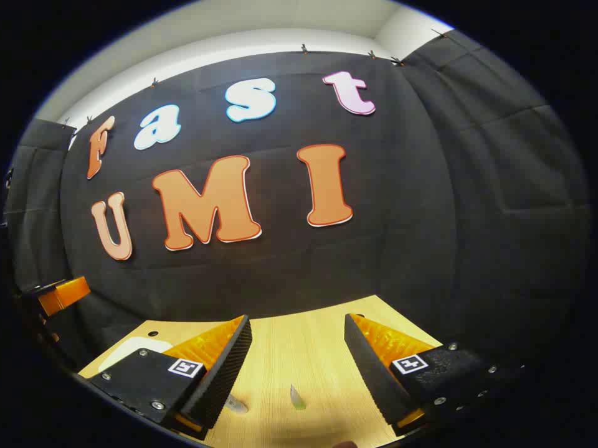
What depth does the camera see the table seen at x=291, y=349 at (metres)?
0.485 metres
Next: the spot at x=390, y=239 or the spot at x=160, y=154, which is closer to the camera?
the spot at x=160, y=154
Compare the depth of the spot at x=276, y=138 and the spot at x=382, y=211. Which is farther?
the spot at x=382, y=211
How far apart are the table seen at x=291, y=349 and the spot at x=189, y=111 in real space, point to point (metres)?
0.974 metres
